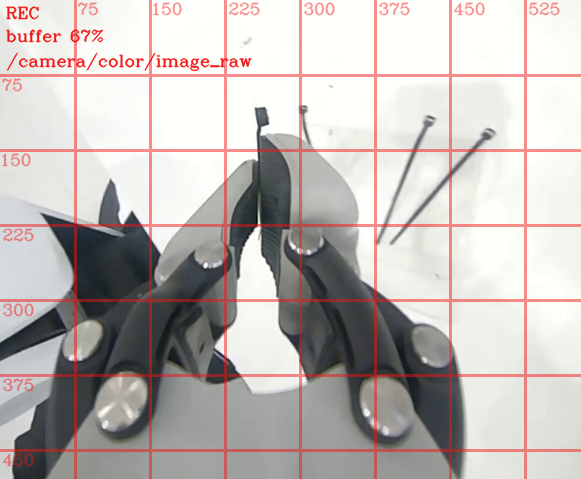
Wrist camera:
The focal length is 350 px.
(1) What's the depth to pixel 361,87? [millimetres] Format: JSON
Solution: {"estimate_mm": 209}
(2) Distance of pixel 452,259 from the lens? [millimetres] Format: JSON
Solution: {"estimate_mm": 221}
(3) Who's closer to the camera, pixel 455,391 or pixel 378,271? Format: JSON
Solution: {"estimate": "pixel 455,391"}
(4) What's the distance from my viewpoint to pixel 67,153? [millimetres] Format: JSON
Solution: {"estimate_mm": 1382}
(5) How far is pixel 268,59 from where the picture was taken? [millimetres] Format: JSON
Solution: {"estimate_mm": 229}
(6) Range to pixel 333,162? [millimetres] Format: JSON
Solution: {"estimate_mm": 233}
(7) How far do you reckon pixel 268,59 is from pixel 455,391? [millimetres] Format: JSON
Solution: {"estimate_mm": 224}
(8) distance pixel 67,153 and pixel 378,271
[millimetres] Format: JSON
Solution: {"estimate_mm": 1589}
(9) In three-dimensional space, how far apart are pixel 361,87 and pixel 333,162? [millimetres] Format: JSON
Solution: {"estimate_mm": 52}
